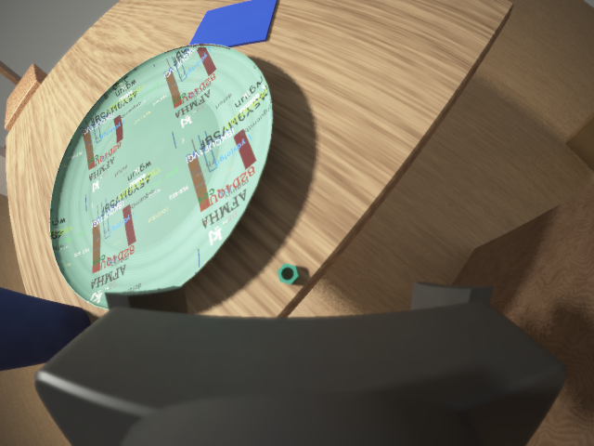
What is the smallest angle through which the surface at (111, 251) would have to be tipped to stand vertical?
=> 76 deg
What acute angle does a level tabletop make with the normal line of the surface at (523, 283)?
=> 0 deg
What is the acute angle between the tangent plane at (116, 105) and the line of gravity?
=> 69 deg
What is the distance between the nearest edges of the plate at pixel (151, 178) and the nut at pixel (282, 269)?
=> 3.9 cm
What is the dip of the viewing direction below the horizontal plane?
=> 71 deg
